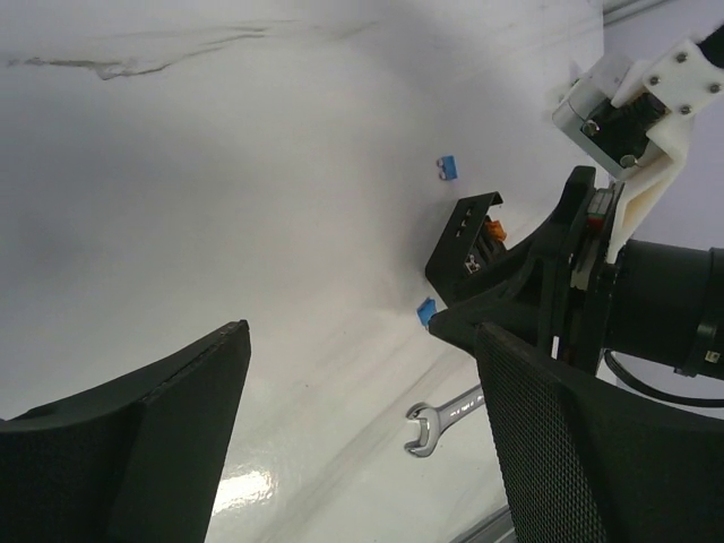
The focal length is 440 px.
* **the silver wrench left/right of gripper:** right
* **the blue fuse at (446, 164) offset from gripper (L/R) (mm; use signs: + is left):** -73
* **sensor-to-silver wrench distance (mm):** 320
